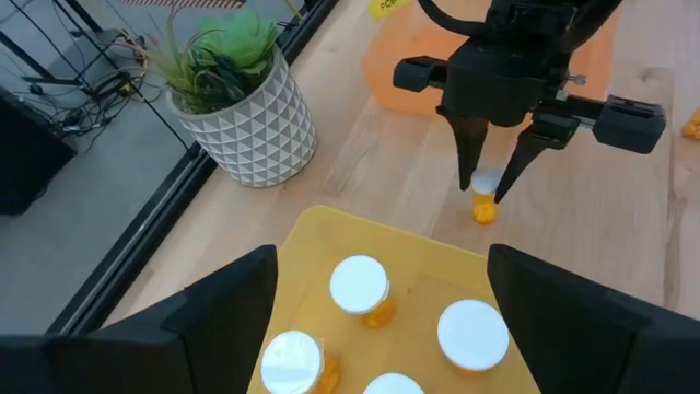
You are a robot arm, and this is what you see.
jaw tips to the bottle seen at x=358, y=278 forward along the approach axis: 13.7cm.
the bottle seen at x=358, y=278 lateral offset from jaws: 0.6cm to the left.
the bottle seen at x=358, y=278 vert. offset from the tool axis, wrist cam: 9.3cm down.
